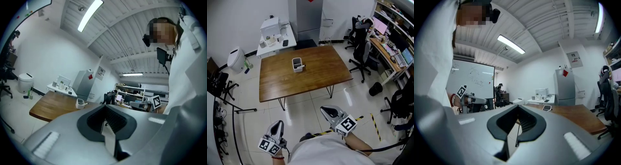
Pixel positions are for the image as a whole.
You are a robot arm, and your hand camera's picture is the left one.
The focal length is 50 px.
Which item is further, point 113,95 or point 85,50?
point 85,50

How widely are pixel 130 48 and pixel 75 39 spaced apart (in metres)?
2.477

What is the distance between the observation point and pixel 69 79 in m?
1.067

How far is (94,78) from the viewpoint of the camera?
1.855 metres

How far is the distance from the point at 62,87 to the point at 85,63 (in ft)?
5.113

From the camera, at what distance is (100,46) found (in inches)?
81.91

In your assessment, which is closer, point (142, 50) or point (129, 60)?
point (142, 50)

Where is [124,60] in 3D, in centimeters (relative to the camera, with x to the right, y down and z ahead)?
(103.9, -105.4, 225.7)

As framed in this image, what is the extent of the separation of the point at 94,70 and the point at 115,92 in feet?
4.975

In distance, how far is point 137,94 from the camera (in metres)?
2.410

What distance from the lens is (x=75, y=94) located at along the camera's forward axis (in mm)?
957

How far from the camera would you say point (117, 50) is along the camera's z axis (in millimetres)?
2050

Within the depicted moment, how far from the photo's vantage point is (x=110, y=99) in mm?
2212

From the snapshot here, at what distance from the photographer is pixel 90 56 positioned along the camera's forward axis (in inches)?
89.33

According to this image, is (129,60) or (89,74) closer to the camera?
(89,74)

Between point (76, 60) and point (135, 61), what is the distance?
2.857 metres

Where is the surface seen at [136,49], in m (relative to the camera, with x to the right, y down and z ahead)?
(1.296, -1.323, 1.561)

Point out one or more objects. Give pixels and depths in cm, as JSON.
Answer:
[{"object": "pen holder", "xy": [80, 103], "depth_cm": 57.0}]
